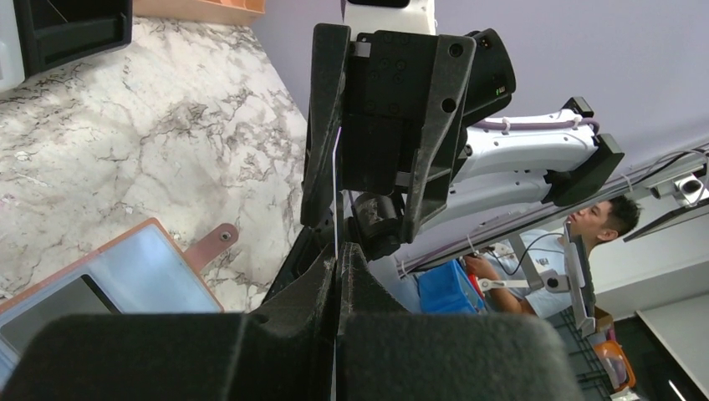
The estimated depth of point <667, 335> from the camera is 94.7 in.
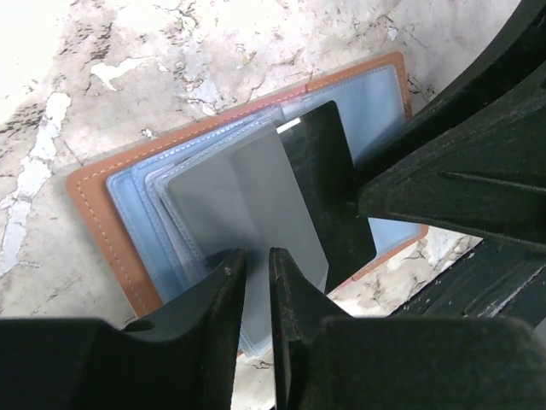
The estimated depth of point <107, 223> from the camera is 5.2 in.
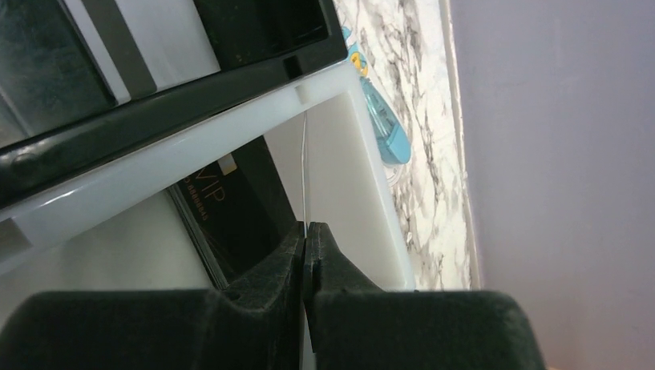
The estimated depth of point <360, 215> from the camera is 6.5 in.
